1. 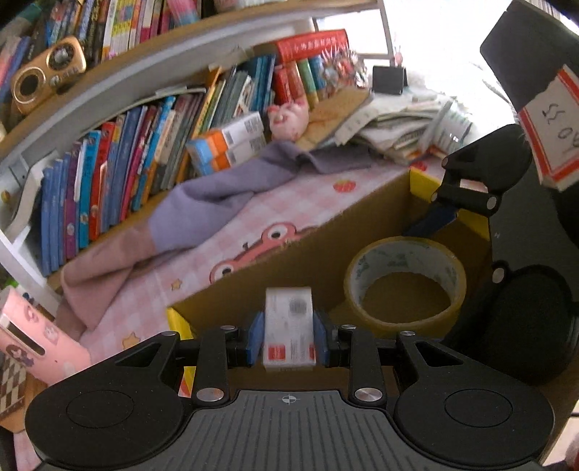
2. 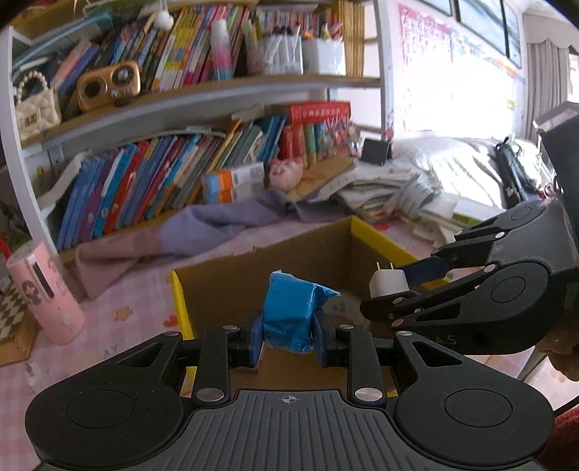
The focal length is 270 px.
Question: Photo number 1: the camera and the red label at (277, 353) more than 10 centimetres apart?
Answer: yes

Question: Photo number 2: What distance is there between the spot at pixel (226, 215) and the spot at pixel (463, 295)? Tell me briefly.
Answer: Estimated: 52.4 centimetres.

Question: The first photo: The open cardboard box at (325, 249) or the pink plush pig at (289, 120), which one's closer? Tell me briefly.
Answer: The open cardboard box is the nearer one.

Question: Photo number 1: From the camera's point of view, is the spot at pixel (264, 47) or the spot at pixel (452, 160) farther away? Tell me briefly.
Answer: The spot at pixel (264, 47), I'd say.

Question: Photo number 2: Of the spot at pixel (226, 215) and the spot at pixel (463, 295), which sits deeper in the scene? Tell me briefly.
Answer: The spot at pixel (226, 215) is deeper.

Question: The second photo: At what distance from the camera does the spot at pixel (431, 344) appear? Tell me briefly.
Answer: Estimated at 8.0 centimetres.

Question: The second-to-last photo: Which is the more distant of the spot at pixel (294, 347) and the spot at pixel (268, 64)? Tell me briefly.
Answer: Probably the spot at pixel (268, 64).

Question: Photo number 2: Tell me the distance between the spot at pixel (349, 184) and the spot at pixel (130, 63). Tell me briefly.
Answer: 54.9 centimetres or so.

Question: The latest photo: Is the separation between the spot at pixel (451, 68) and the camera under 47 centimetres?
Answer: no

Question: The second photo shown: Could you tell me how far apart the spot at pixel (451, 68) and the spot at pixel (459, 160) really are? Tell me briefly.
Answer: Somewhere around 63.0 centimetres.

